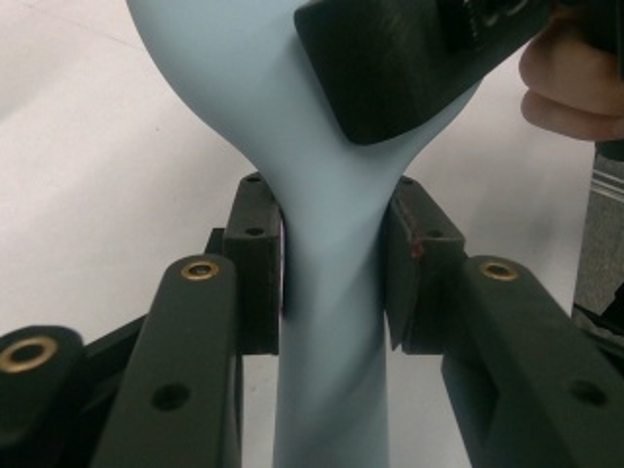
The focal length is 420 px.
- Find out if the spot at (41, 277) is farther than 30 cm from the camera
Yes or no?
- No.
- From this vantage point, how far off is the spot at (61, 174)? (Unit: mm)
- 193 mm.
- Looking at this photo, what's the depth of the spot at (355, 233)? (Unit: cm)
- 8.5 cm.
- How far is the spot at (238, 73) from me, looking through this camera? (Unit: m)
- 0.071 m.
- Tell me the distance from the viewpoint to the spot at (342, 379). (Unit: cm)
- 8.4 cm.
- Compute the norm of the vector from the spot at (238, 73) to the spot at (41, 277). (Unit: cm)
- 14.0 cm.
